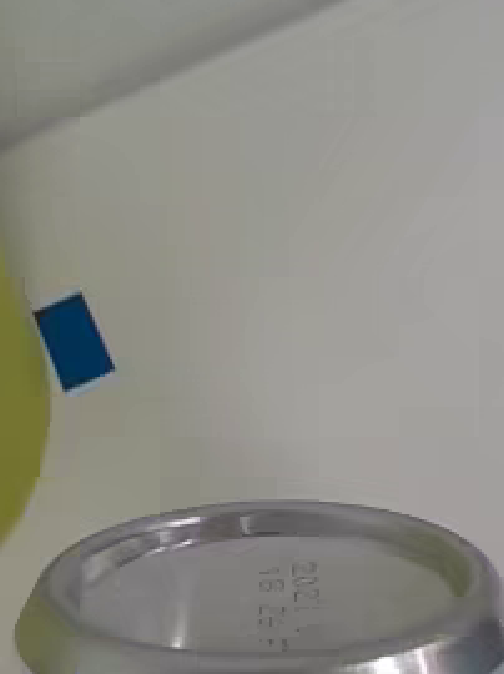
nearest pick (the spot at pixel [293, 106], the spot at pixel [83, 385]) ... The spot at pixel [83, 385]
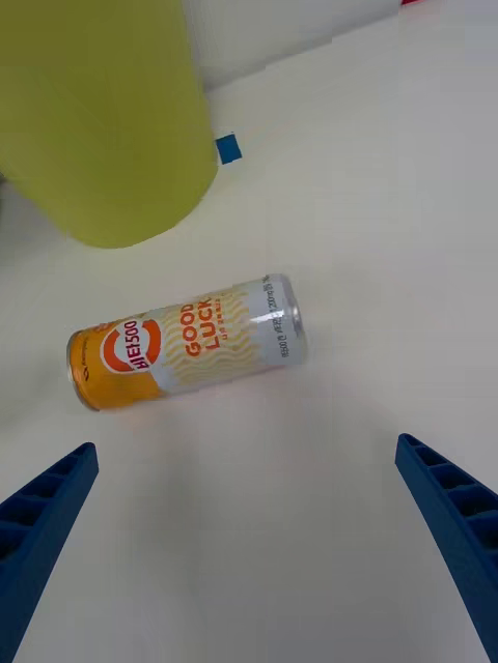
nearest pick (the spot at pixel [257, 141], the spot at pixel [452, 419]) ... The spot at pixel [452, 419]
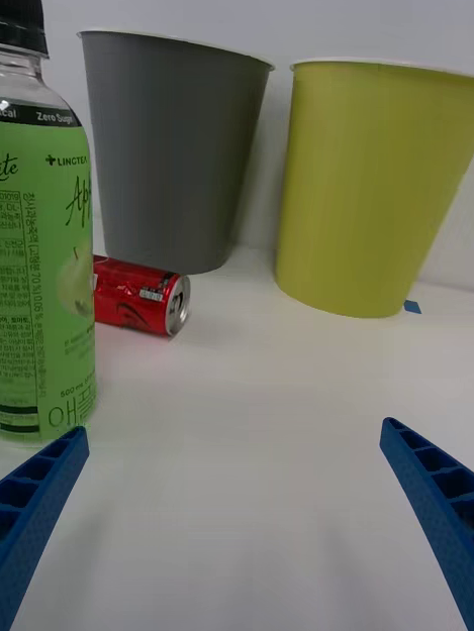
nearest pick (the spot at pixel [318, 44], the spot at pixel [302, 576]) ... The spot at pixel [302, 576]
